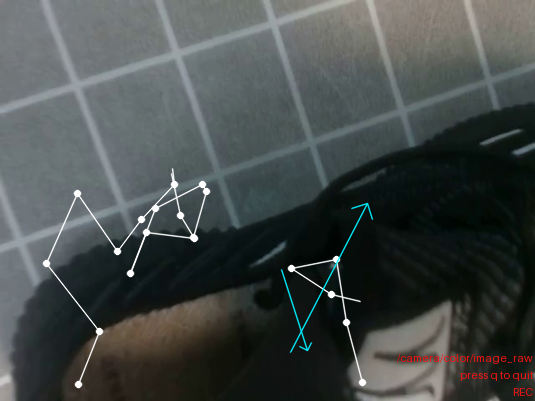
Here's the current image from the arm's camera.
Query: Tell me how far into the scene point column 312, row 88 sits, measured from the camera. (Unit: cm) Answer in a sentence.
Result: The scene depth at point column 312, row 88 is 19.7 cm.
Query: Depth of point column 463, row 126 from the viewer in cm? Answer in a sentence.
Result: The camera's distance to point column 463, row 126 comes out to 20.4 cm.
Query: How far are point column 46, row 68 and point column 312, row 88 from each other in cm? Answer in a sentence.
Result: The distance separating point column 46, row 68 and point column 312, row 88 is roughly 9.9 cm.
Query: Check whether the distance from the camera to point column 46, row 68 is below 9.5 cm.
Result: no
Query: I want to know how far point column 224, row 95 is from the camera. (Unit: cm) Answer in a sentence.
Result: Point column 224, row 95 sits 19.2 cm from the camera.
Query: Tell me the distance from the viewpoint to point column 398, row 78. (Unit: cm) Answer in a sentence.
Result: Measured from the camera, point column 398, row 78 is 20.2 cm away.
